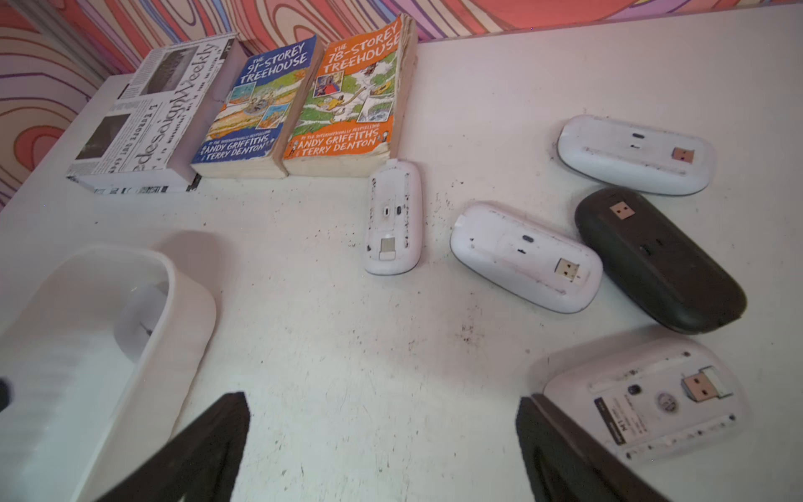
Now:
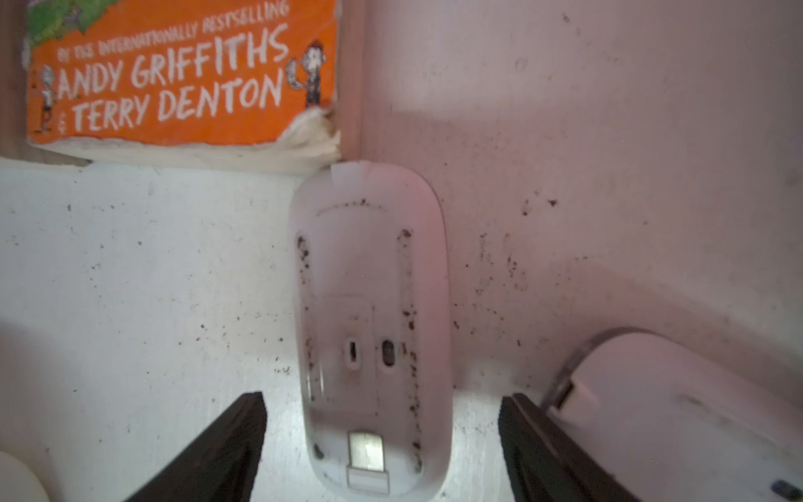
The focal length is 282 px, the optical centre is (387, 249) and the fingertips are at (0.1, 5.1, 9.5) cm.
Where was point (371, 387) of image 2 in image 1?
[392, 221]
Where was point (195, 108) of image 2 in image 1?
[346, 147]
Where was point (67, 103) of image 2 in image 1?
[300, 149]
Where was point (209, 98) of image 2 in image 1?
[351, 145]
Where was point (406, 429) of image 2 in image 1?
[403, 233]
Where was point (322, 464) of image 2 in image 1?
[369, 252]
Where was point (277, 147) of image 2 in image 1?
[371, 153]
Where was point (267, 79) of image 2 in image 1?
[370, 139]
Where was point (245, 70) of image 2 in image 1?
[364, 138]
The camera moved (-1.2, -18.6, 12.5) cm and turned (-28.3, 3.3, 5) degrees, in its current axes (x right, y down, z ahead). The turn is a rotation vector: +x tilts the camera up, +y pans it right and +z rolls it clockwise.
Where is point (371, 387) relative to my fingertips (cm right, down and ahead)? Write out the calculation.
In image 1: (392, 221)
Lens distortion: small
With the camera's turn undone = (392, 221) rotated by (28.3, -3.3, -5) degrees = (365, 59)
Disparity in y = 59 - 387 = -328 px
Pixels from centre = 59 - 249 = -190 px
Depth = (focal length * move down - pixels from centre * move ahead) / disparity = (282 * (-18.6) - (-190) * 12.5) / (-328) = (-5245.2 - (-2375)) / (-328) = -2870.2 / (-328) = 8.8 cm
Right of the camera ≈ -0.5 cm
Down from the camera ≈ 4.0 cm
From the fingertips = (right, down, depth) - fingertips = (-0.5, 4.0, 8.8) - (0.1, 5.1, 9.5) = (-0.6, -1.1, -0.7) cm
Is that point where the fingertips would close? maybe
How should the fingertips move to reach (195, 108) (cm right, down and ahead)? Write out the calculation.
In image 1: (346, 147)
Lens distortion: small, but non-square pixels can throw off triangulation
Depth ≈ 9.0 cm
Right of the camera ≈ -6.1 cm
Down from the camera ≈ -4.2 cm
From the fingertips = (right, down, depth) - fingertips = (-6.1, -4.2, 9.0) - (0.1, 5.1, 9.5) = (-6.2, -9.3, -0.5) cm
Is that point where the fingertips would close? no
